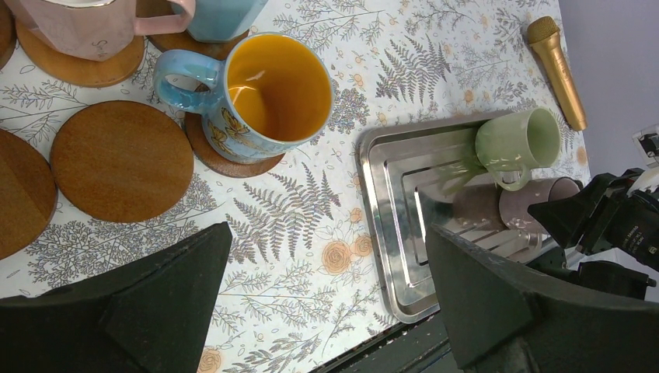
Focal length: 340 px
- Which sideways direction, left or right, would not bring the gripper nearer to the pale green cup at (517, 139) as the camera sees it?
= left
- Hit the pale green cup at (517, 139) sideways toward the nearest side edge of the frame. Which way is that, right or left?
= right
